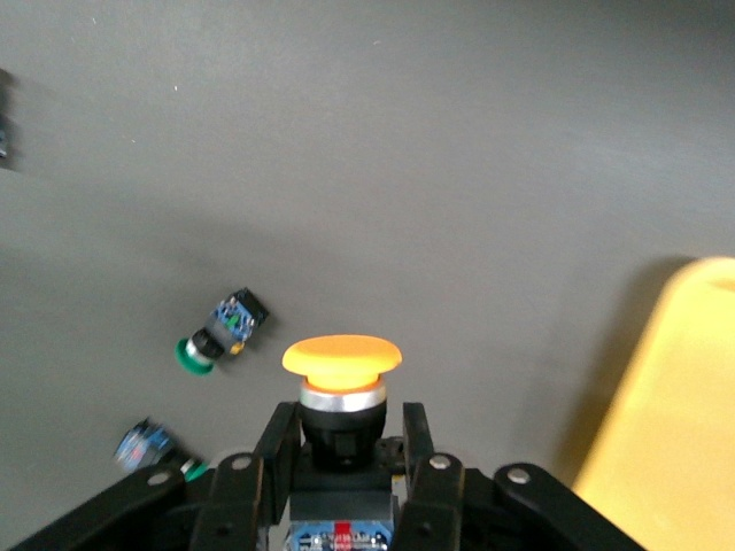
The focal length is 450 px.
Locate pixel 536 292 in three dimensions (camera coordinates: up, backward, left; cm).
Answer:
(-1.2, -35.7, -13.4)

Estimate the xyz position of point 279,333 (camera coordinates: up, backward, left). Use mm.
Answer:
(-50, -396, 81)

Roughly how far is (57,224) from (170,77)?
0.173m

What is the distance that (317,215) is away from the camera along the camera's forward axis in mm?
367

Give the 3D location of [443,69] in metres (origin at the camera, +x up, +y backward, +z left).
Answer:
(0.155, -0.330, -0.054)

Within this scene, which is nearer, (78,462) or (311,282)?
(311,282)

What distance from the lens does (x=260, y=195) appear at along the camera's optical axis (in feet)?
1.215

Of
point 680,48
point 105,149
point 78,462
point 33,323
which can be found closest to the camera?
point 680,48

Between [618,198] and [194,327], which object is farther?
[194,327]

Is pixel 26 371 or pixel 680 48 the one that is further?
pixel 26 371

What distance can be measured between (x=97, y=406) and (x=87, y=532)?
0.415 meters

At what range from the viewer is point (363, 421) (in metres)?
0.137

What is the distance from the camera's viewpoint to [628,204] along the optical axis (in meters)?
0.333

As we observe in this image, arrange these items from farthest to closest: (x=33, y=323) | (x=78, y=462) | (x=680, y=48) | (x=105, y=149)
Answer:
1. (x=78, y=462)
2. (x=33, y=323)
3. (x=105, y=149)
4. (x=680, y=48)

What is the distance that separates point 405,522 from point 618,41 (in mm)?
353

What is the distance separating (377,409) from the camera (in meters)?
0.140

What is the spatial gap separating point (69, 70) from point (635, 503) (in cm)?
60.8

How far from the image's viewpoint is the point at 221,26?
345 mm

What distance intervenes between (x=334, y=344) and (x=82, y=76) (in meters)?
0.368

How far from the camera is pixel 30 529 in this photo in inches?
19.16

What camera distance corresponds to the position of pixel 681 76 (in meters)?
0.311

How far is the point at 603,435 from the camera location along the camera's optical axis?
346mm

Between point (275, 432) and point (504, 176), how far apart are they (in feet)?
0.896
